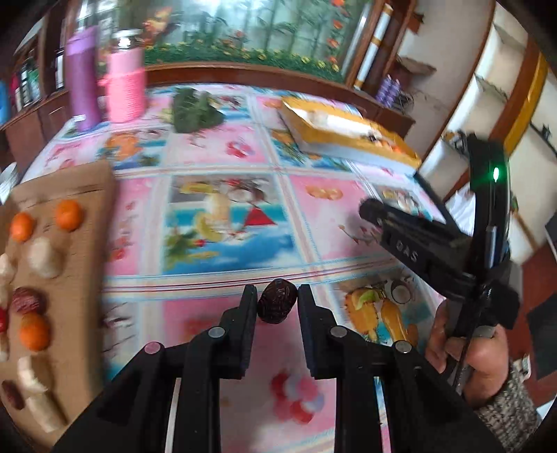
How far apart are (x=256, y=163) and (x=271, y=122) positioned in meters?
0.159

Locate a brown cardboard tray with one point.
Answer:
(87, 195)

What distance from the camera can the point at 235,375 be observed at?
0.066m

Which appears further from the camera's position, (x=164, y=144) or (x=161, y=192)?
(x=164, y=144)

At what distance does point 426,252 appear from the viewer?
107 millimetres

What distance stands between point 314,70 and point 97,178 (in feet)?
4.527

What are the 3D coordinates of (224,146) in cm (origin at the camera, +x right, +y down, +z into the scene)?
(-7.7, -12.7, 28.5)

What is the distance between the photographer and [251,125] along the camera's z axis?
347 mm

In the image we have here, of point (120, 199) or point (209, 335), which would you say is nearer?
point (209, 335)

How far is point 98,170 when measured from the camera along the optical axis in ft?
0.529

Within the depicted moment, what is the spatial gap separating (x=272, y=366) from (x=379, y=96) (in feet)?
5.328

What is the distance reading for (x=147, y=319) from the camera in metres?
0.131

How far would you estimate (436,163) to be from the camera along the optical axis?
3.500 ft

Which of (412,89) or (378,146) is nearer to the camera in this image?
(378,146)

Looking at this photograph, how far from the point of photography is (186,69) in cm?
80.8

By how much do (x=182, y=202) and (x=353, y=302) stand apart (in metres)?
0.195

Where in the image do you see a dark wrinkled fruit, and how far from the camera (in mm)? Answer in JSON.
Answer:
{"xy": [277, 303], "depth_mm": 116}

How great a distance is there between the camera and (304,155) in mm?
320

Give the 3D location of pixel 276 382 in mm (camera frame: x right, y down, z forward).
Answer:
(0, 106, 127)
